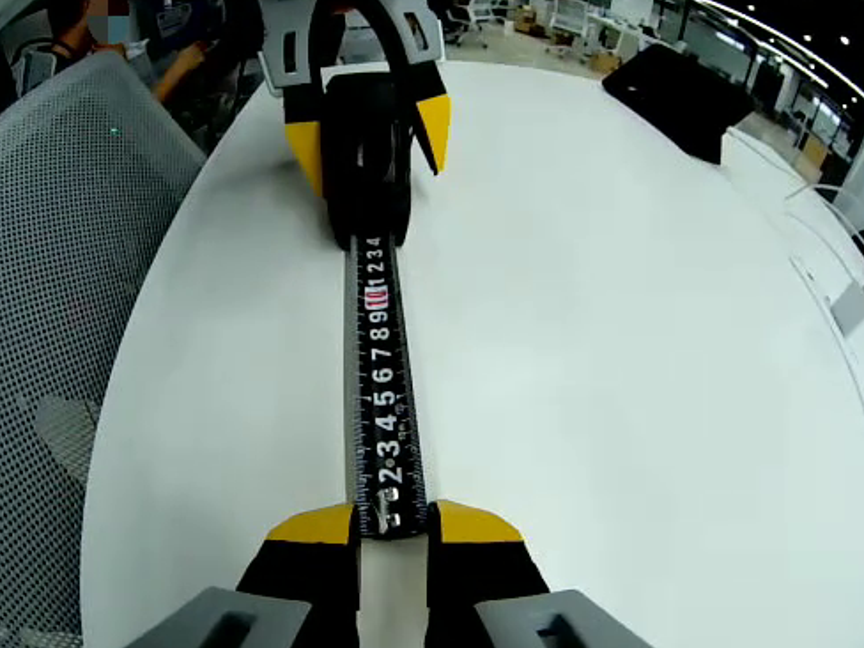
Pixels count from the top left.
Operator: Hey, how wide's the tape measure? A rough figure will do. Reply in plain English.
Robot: Probably around 2 centimetres.
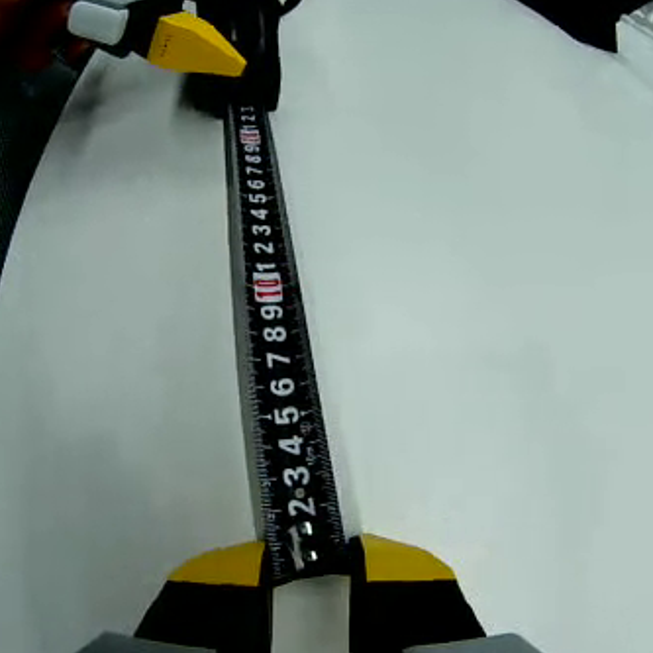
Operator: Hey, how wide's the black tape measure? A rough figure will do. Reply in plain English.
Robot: Probably around 2 centimetres.
